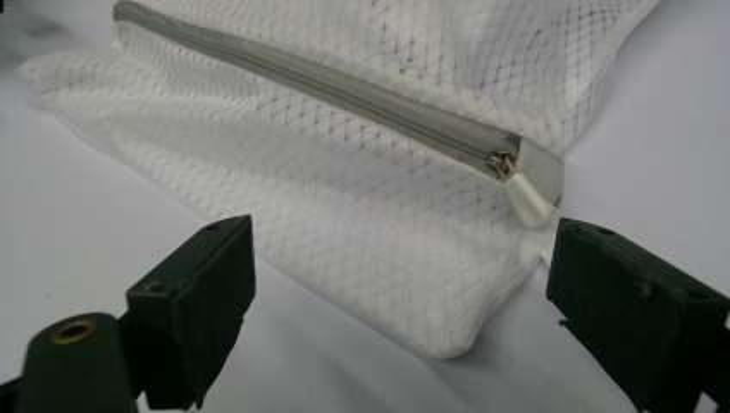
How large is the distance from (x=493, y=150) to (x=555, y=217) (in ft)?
0.123

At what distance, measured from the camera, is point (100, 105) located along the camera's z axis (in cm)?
20.3

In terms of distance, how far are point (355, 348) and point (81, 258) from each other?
0.114 meters

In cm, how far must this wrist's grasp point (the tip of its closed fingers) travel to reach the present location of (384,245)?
3.1

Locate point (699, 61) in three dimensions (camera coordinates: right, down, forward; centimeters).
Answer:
(18.4, -8.0, 20.4)

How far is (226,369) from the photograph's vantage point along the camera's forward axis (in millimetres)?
117

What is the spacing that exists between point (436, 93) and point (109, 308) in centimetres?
14.1

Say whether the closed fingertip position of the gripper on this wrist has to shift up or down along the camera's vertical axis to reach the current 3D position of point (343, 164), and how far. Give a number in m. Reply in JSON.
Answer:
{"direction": "up", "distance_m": 0.024}

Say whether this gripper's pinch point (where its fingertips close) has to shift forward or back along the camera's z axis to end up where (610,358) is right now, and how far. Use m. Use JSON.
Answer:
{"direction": "back", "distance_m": 0.040}

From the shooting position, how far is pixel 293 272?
0.137 meters

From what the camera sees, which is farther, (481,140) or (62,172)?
(62,172)

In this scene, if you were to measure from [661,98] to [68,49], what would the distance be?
35.4 centimetres

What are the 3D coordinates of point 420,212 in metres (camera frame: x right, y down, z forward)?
(0.022, 0.002, 0.148)

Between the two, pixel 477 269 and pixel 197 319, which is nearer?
pixel 197 319

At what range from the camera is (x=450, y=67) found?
0.476 ft

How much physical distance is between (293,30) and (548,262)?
0.136m

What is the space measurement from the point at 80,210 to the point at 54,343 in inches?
5.13

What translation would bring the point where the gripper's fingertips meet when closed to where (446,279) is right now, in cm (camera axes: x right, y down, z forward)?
(2.0, 1.9, 2.0)

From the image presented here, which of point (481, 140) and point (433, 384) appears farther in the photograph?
point (481, 140)

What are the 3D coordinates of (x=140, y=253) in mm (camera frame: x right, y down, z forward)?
(-88, 19, 146)

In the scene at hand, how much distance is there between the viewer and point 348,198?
155 millimetres

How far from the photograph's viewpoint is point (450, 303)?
4.99 inches

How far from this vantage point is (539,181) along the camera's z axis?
13.5 cm

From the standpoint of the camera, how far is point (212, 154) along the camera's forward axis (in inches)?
6.90

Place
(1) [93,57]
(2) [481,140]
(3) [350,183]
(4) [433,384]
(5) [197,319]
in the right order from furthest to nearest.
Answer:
(1) [93,57]
(3) [350,183]
(2) [481,140]
(4) [433,384]
(5) [197,319]

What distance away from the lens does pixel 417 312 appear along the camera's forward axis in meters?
0.124

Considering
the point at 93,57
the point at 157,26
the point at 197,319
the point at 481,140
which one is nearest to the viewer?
the point at 197,319
